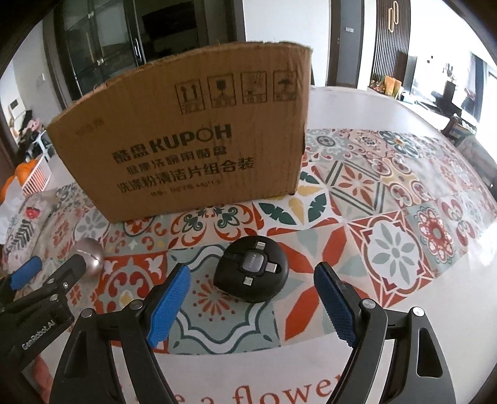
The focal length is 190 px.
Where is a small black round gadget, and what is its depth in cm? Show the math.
Location: (252, 267)
Endpoints: (223, 254), (284, 282)
Size in the image = √((284 − 223)² + (282 − 254)²) = 67 px
Real size ≈ 5.1 cm
Distance = focal length × real size / size in the image = 190 × 5.1 / 67 = 14.5 cm
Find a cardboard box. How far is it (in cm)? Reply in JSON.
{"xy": [204, 126], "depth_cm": 12.6}
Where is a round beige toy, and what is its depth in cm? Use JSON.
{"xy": [92, 250], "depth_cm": 15.1}
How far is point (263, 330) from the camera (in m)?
0.128
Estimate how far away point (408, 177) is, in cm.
22.0
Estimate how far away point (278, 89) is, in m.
0.109
